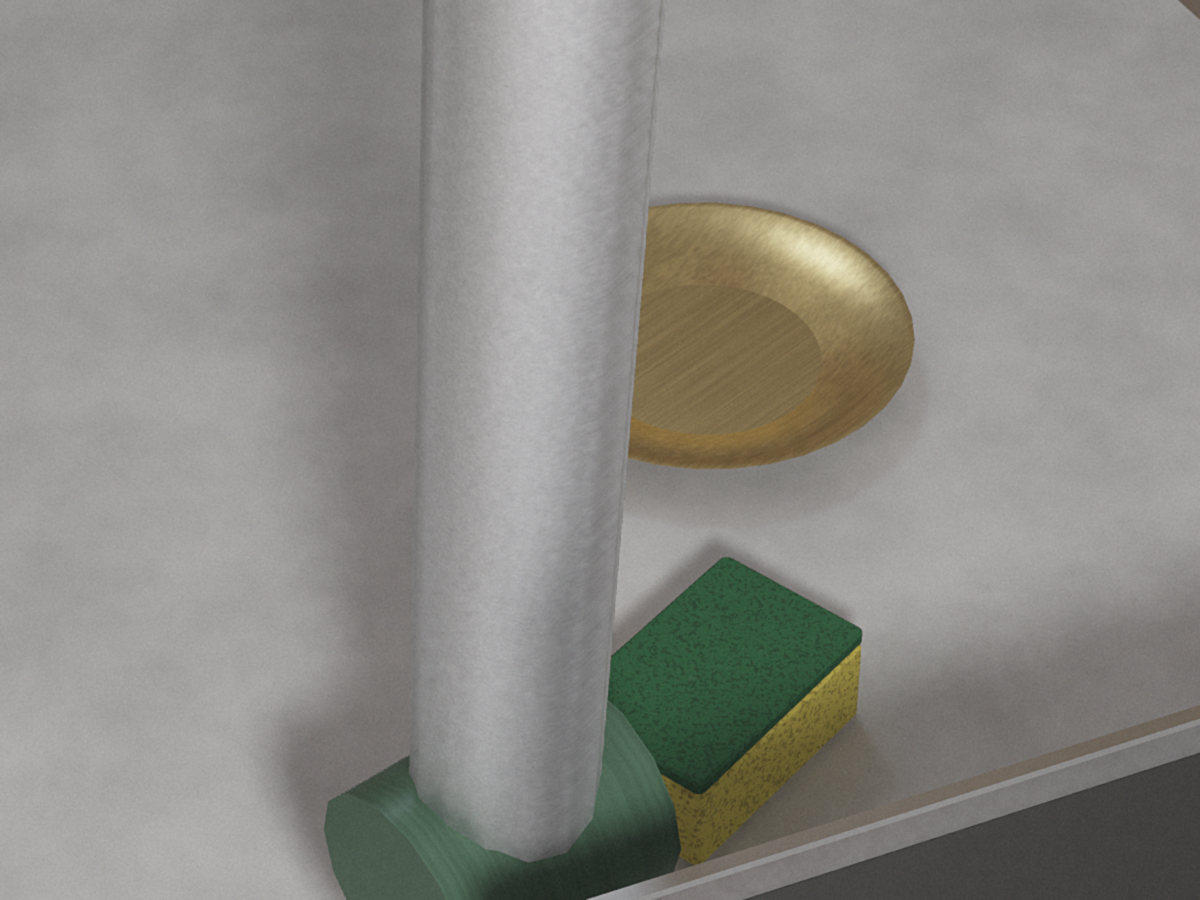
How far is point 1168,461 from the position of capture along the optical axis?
1222mm

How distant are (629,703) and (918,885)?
0.871ft

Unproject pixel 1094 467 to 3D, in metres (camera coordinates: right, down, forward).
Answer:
(0.182, 0.006, 1.220)

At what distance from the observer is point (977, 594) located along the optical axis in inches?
46.07

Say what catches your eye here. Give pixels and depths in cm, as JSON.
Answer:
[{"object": "plate", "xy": [759, 338], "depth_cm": 126.9}]

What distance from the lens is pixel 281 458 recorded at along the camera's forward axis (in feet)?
4.016

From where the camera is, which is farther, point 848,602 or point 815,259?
point 815,259

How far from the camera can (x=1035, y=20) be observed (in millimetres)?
1434

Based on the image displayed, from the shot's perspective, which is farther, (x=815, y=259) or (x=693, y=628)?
(x=815, y=259)

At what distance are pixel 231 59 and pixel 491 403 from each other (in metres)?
0.675

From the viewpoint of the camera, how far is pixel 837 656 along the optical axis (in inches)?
42.95

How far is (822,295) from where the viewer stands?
1.279 metres

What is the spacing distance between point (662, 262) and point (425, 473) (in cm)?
50.1

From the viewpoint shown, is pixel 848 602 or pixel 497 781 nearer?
pixel 497 781

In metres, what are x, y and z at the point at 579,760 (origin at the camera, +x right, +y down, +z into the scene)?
(-0.005, 0.082, 0.875)

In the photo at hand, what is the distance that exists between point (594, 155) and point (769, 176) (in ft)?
2.096

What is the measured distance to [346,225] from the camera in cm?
132.8

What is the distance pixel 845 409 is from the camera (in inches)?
48.15
